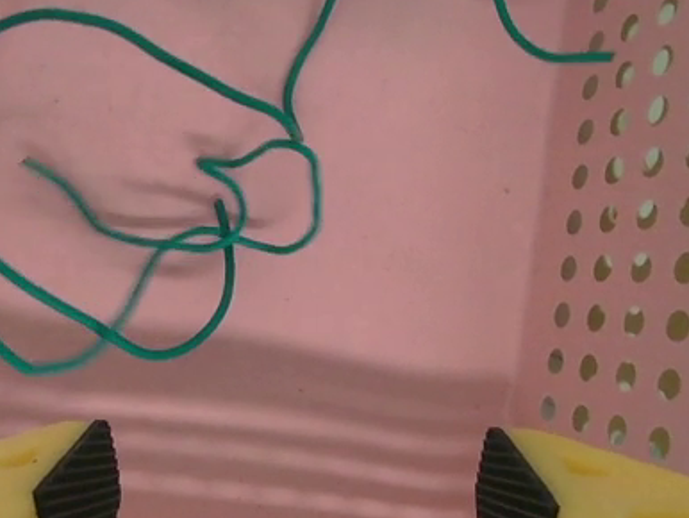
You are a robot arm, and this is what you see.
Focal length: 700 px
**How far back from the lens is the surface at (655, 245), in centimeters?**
19.1

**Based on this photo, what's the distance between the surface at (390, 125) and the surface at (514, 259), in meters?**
0.062

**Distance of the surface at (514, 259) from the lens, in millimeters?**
240

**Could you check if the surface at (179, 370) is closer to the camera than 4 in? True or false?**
false

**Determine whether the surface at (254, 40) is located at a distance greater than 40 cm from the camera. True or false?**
false

